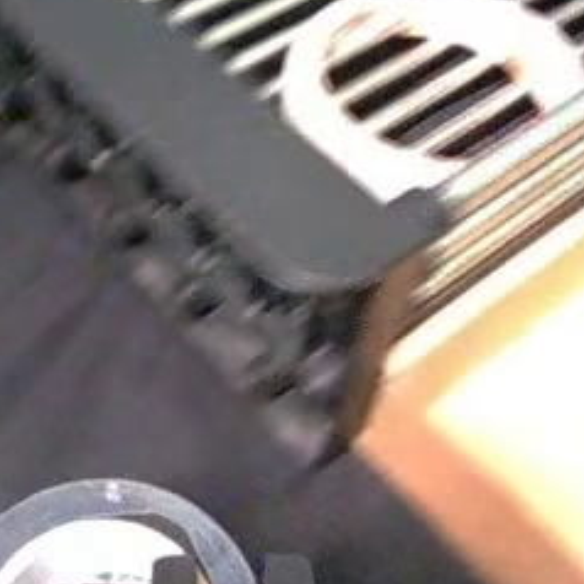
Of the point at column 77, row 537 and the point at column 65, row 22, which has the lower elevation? The point at column 77, row 537
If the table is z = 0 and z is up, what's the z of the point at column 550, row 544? ~1.3 in
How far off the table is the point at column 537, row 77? ~0.7 in
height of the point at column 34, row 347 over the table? ~0.0 in
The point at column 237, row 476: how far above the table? ~0.0 in
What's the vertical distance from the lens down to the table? ~8.8 in
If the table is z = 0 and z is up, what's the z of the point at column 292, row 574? ~2.6 in
